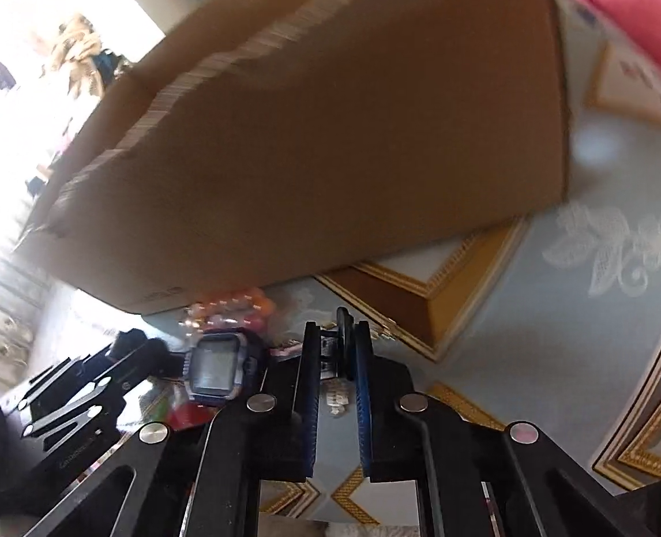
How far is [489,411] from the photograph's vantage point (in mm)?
128

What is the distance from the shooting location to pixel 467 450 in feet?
0.204

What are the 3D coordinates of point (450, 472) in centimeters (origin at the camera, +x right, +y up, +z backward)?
(2.2, -3.9, -5.7)

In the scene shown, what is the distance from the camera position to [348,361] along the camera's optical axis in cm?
11.7

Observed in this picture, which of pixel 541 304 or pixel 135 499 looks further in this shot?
pixel 541 304

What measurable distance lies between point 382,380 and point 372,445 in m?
0.023

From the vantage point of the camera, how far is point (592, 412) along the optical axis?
102 mm

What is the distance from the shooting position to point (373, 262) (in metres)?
0.194

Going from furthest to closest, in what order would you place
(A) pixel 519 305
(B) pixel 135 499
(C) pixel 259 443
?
(A) pixel 519 305
(C) pixel 259 443
(B) pixel 135 499

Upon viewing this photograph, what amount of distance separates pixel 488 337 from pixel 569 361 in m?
0.039

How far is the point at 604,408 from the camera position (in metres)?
0.100

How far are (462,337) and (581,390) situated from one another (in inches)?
2.37

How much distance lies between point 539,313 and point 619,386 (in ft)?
0.165

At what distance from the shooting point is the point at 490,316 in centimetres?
14.8

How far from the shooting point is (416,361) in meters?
0.157

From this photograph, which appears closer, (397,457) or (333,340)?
(397,457)

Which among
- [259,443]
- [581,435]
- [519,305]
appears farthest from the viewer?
[519,305]

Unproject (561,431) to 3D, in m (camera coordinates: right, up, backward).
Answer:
(0.089, -0.065, -0.107)

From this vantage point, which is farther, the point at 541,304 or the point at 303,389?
the point at 541,304

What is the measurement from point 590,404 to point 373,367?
94 mm

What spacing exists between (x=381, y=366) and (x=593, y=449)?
95 mm

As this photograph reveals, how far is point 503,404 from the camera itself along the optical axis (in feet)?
0.412

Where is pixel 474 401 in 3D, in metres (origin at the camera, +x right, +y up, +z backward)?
(0.060, -0.057, -0.133)
